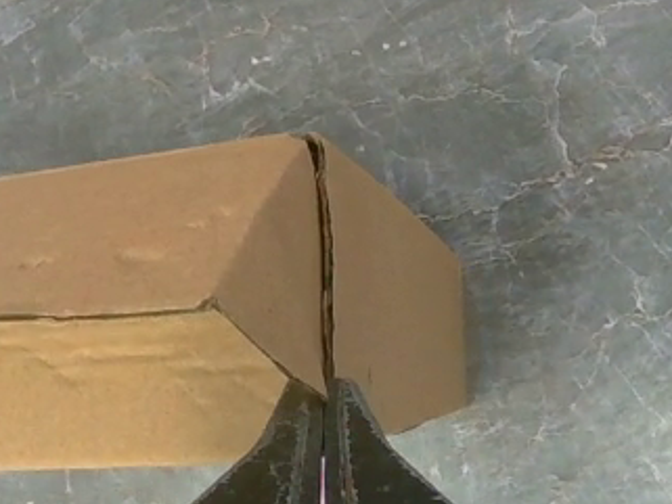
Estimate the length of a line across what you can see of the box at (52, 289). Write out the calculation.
Physical size ≈ 6.4 cm
Opposite edges: (35, 174), (80, 468)
Size in pixels = √((80 − 35)² + (468 − 174)²) = 297 px
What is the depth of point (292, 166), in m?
0.155
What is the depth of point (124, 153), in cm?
38.3
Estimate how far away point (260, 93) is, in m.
0.362
